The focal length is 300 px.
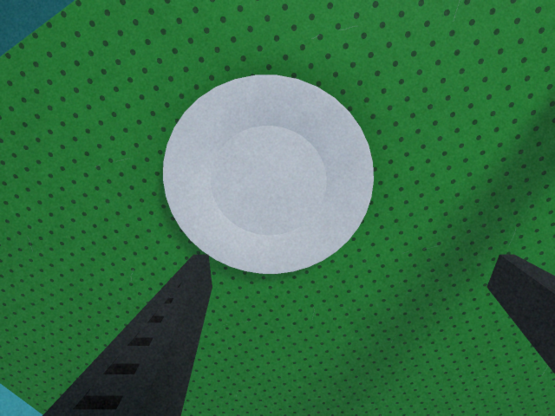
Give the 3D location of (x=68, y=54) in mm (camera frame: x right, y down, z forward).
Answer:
(-199, -146, 287)

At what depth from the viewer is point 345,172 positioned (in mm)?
321

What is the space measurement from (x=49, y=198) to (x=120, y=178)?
9.2cm

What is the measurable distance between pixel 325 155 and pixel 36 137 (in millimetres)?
306

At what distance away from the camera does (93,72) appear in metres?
0.293

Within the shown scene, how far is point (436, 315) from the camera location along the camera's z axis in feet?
1.367

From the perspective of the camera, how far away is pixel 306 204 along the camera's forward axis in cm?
34.5

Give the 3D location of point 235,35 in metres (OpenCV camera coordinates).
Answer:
(-0.039, -0.159, 0.279)

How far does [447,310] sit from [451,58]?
0.316 metres

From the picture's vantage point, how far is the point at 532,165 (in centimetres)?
32.7

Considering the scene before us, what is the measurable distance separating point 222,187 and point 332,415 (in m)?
0.441

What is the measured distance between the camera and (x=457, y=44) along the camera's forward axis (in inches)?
11.02

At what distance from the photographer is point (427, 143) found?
31.8 cm

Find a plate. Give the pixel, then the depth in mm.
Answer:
(268, 174), 331 mm

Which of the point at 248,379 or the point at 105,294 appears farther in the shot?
the point at 248,379

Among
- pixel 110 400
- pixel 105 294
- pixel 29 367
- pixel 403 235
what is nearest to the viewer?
pixel 110 400

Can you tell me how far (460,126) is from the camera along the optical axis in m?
0.311

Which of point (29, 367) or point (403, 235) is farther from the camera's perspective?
point (29, 367)
